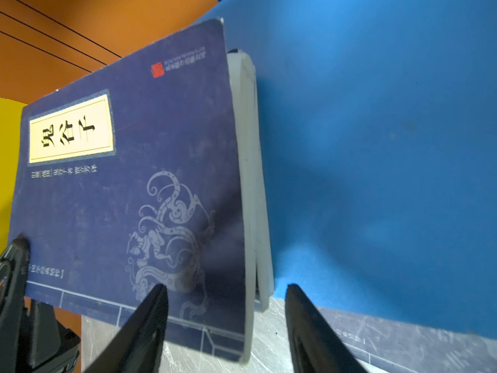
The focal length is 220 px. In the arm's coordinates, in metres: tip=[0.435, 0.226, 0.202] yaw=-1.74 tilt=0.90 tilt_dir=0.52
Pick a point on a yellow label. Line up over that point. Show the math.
Yellow label: at (72, 132)
Going straight down, the gripper lands at: (222, 295)
Offset right in the picture ≈ -0.101 m
Offset up in the picture ≈ 0.081 m
Picture right, in the arm's axes = (cos(yaw), sin(yaw)) = (cos(-1.74), sin(-1.74)) = (-0.168, -0.986)
Picture up, in the arm's axes = (-sin(yaw), cos(yaw)) = (0.986, -0.168)
Move = offset right · picture right + offset up · picture up = -0.101 · (-0.168, -0.986) + 0.081 · (0.986, -0.168) = (0.097, 0.086) m
Target = tip + move = (0.435, 0.226) + (0.097, 0.086) = (0.532, 0.312) m
Distance to move = √(0.097² + 0.086²) = 0.130 m
Already lined up (within 0.02 m)? 0.130 ≥ 0.02, so no
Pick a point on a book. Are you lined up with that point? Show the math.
Book: at (138, 202)
Going straight down, the gripper lands at: (222, 295)
Offset right in the picture ≈ -0.045 m
Offset up in the picture ≈ 0.037 m
Picture right, in the arm's axes = (cos(yaw), sin(yaw)) = (cos(-1.74), sin(-1.74)) = (-0.168, -0.986)
Picture up, in the arm's axes = (-sin(yaw), cos(yaw)) = (0.986, -0.168)
Move = offset right · picture right + offset up · picture up = -0.045 · (-0.168, -0.986) + 0.037 · (0.986, -0.168) = (0.044, 0.038) m
Target = tip + move = (0.435, 0.226) + (0.044, 0.038) = (0.479, 0.264) m
Distance to move = √(0.044² + 0.038²) = 0.058 m
Lined up (within 0.02 m)? 0.058 ≥ 0.02, so no
